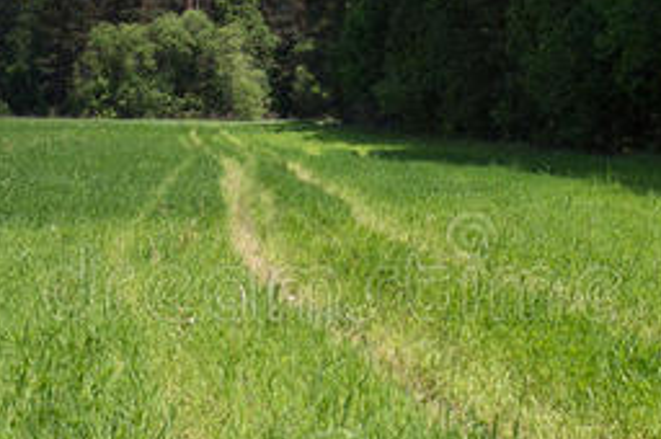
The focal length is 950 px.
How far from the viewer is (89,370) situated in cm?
641

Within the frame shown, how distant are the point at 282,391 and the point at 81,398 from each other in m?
1.22

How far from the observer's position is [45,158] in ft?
105

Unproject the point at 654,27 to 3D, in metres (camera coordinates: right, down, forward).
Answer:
(8.75, -5.17, 25.75)

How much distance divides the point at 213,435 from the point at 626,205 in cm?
1219

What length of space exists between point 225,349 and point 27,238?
22.1 feet

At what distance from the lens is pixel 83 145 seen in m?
41.3

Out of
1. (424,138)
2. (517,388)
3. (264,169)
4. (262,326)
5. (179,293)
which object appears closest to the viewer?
(517,388)

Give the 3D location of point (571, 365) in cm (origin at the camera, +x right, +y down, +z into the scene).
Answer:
(177, 107, 688)

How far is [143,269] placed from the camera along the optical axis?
1084 centimetres

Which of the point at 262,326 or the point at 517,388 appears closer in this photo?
the point at 517,388

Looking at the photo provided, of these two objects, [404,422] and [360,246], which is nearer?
[404,422]

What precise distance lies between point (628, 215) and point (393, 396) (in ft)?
32.2

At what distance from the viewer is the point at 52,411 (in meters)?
5.54

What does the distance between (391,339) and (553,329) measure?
4.54 feet

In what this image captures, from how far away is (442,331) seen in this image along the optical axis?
26.9 ft

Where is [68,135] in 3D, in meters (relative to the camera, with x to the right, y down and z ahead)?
(-14.45, -4.58, 52.97)

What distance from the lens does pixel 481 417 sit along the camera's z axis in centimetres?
603

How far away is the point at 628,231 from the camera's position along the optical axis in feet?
42.4

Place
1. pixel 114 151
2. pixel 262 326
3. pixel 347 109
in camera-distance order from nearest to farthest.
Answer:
pixel 262 326
pixel 114 151
pixel 347 109

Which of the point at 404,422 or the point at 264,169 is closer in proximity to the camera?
the point at 404,422

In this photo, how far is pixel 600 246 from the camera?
1170 cm

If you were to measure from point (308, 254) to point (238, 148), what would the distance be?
97.5 feet
